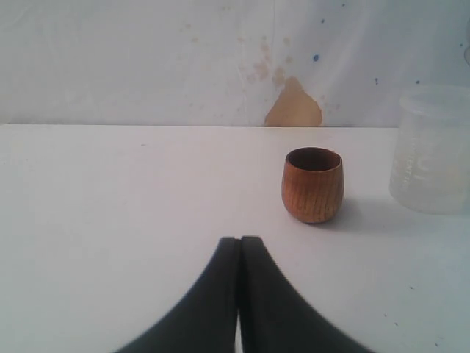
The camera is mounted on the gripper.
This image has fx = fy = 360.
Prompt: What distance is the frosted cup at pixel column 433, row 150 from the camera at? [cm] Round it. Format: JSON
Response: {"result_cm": 43}

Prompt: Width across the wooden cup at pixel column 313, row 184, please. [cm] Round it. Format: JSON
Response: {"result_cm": 7}

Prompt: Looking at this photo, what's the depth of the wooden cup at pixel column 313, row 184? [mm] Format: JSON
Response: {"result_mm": 414}

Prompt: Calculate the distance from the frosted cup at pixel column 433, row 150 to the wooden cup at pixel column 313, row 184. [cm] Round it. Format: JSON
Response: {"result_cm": 15}

